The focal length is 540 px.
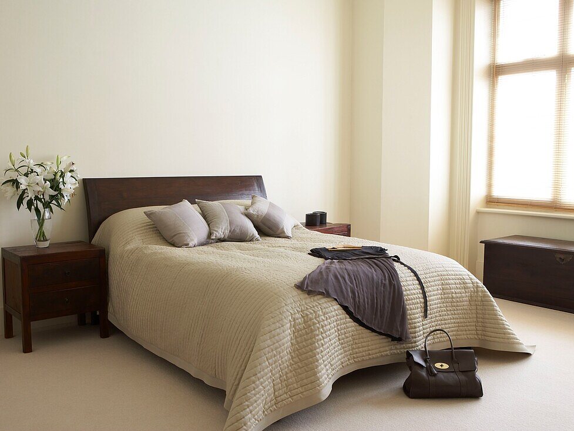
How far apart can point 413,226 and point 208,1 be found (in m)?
2.74

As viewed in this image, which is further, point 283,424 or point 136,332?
point 136,332

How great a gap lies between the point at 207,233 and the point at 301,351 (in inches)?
56.7

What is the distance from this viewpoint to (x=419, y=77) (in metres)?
5.12

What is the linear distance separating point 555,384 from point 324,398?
1.27 metres

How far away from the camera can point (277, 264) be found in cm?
289

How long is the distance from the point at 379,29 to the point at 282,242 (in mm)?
2615

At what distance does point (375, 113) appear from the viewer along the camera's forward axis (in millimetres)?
5292

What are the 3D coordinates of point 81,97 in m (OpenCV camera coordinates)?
(-1.42, -0.82, 3.74)

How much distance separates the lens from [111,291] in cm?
345

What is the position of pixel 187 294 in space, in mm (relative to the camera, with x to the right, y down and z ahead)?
(-515, 409, 2799)

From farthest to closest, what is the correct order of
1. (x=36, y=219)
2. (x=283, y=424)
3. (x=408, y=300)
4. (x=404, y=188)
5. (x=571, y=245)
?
1. (x=404, y=188)
2. (x=571, y=245)
3. (x=36, y=219)
4. (x=408, y=300)
5. (x=283, y=424)

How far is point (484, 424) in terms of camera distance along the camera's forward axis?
2359 millimetres

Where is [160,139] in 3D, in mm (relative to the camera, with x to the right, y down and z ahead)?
(-974, -582, 4161)

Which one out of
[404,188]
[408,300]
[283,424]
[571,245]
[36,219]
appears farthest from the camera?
[404,188]

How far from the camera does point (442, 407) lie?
2542 mm

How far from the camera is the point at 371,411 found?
2489 millimetres

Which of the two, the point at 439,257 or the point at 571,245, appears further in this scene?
the point at 571,245

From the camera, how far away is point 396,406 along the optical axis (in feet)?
8.35

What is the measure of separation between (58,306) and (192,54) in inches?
86.2

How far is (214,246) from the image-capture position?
11.5 feet

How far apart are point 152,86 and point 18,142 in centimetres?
106
